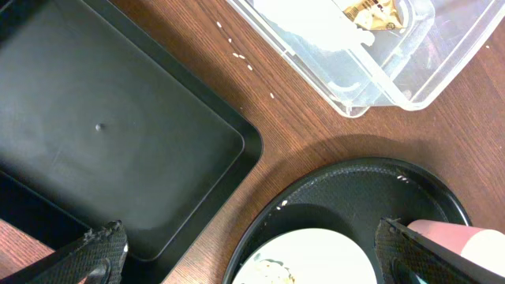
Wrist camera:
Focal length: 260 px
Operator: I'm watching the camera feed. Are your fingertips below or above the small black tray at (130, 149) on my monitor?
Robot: below
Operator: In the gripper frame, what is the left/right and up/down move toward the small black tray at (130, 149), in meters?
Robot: 0.122 to the left; 0.046 down
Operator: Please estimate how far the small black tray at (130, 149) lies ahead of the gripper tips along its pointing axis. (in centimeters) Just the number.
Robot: 15.3
